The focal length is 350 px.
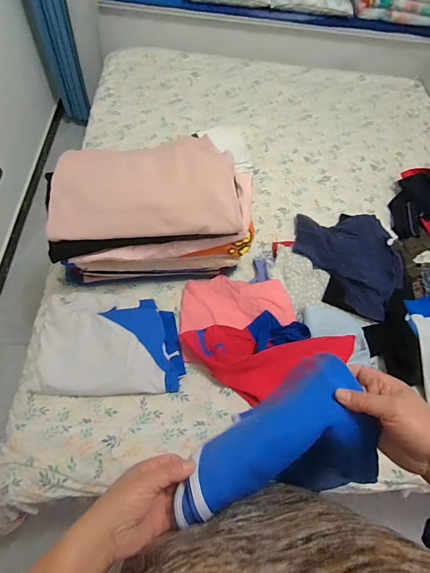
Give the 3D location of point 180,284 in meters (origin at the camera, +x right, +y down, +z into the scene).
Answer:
(-0.110, -0.006, 1.118)

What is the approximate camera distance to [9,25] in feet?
5.061

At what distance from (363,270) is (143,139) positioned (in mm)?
954

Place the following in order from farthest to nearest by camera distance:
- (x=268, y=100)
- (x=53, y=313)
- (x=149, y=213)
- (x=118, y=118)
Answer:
1. (x=268, y=100)
2. (x=118, y=118)
3. (x=53, y=313)
4. (x=149, y=213)

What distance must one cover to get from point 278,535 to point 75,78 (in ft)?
7.177

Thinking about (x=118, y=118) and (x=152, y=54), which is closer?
(x=118, y=118)

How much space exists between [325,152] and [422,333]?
84.0cm

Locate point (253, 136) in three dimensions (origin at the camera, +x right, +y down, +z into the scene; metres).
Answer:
(0.164, -0.636, 1.491)

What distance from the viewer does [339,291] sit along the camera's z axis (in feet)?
3.682

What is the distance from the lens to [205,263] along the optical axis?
1.038 meters

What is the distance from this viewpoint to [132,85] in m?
1.537

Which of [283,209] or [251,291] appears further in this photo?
[283,209]

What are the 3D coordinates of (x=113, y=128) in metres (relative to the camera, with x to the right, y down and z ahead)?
(-0.405, -0.630, 1.401)

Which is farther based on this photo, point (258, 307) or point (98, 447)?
point (258, 307)

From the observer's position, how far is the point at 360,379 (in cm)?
41.1

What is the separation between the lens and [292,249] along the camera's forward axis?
1160 mm

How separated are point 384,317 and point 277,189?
0.614 meters

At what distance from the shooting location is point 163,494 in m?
0.411

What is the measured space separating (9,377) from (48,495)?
96.0 cm

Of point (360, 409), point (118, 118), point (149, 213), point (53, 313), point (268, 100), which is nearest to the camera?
point (360, 409)

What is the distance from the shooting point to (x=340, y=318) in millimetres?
1086

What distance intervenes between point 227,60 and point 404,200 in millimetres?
1054

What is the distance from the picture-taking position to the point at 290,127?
59.75 inches
